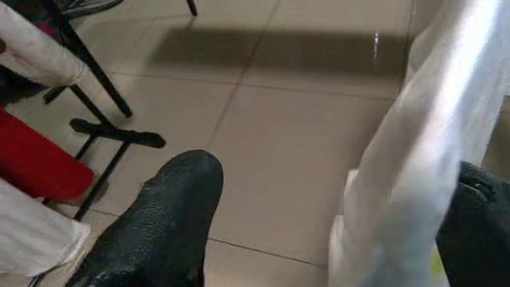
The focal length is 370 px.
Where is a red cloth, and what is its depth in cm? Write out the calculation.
Location: (34, 165)
Edge pixels: (17, 188), (49, 140)
Size in the image = √((49 − 17)² + (188 − 140)²) = 58 px
Actual size ≈ 12.9 cm
Distance = focal length × actual size / size in the image = 370 × 12.9 / 58 = 82.3 cm
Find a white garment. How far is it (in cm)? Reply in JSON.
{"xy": [34, 56], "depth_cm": 73.5}
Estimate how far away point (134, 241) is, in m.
0.062
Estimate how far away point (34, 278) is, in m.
0.944
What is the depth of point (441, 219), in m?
0.077
